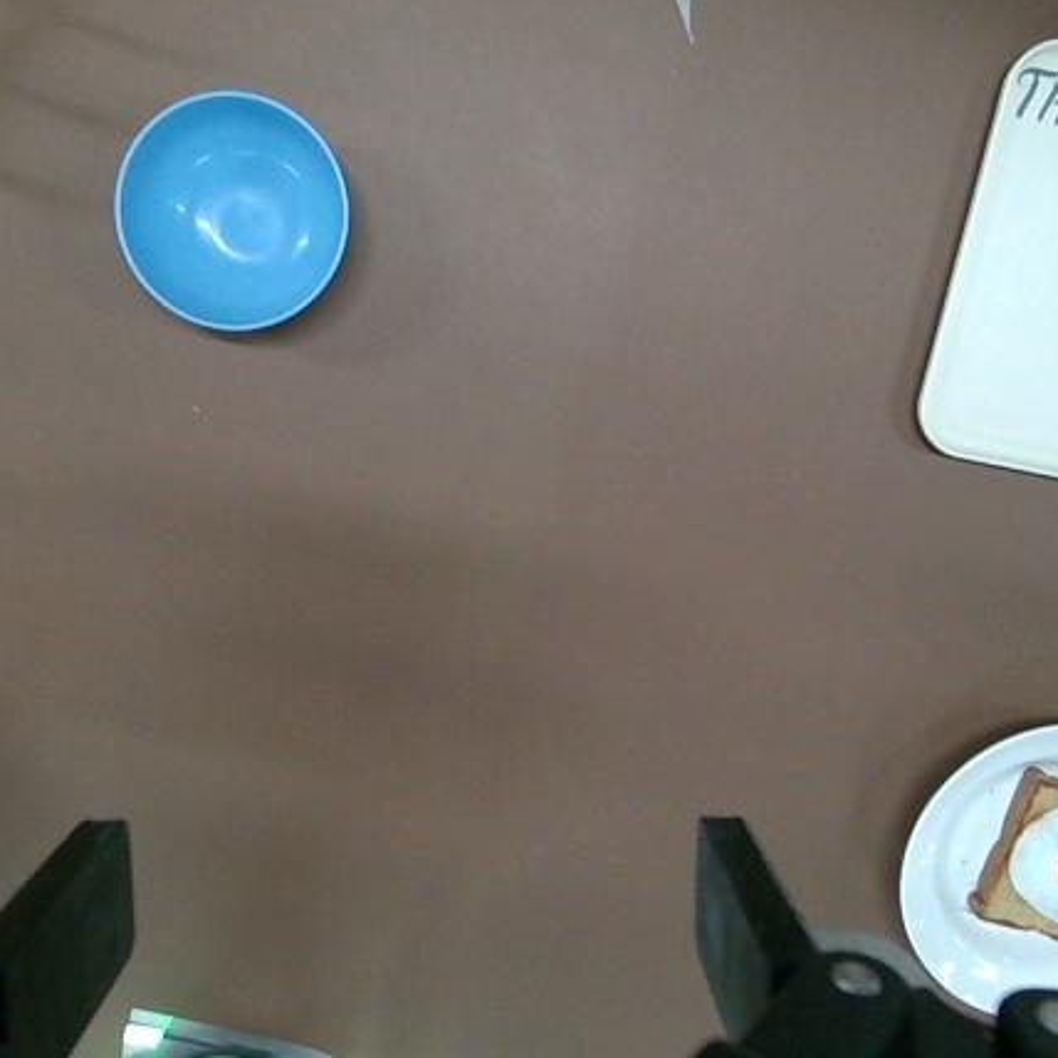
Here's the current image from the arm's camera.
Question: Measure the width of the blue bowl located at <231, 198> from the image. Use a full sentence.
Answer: In reality, the blue bowl located at <231, 198> is 13.5 cm wide.

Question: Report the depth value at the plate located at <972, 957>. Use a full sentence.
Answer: As far as I can tell, the plate located at <972, 957> is 67.2 cm from the camera.

